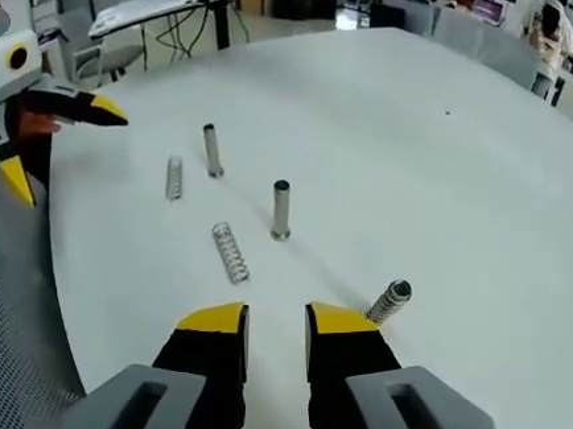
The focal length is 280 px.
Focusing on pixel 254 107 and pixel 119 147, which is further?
pixel 254 107

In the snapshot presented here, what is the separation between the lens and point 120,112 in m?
0.247

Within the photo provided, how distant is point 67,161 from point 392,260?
409mm

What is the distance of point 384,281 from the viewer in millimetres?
214

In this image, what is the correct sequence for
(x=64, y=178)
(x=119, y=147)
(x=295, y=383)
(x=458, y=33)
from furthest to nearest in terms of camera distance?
(x=458, y=33), (x=119, y=147), (x=64, y=178), (x=295, y=383)

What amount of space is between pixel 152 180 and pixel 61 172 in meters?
0.151

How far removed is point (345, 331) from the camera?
8.9cm

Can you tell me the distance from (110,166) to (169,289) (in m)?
0.190

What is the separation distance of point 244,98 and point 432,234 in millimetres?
328

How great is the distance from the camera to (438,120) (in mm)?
392

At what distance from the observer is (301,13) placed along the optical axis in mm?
4115

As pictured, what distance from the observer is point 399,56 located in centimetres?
61.6

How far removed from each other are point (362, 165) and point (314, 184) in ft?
0.215

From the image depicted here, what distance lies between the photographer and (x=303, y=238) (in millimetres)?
239

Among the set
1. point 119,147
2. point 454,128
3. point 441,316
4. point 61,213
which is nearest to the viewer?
point 441,316

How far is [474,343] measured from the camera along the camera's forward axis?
0.172 meters

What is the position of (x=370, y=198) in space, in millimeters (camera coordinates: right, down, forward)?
(84, -15, 273)

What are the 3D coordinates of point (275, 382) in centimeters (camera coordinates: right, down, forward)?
(-0.5, 11.2, 16.2)

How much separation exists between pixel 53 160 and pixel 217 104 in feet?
0.874

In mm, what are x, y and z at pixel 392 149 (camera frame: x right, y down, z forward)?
(135, -78, 328)

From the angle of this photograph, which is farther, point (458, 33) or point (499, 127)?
point (458, 33)

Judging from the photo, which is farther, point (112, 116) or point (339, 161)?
point (339, 161)

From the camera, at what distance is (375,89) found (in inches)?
17.74
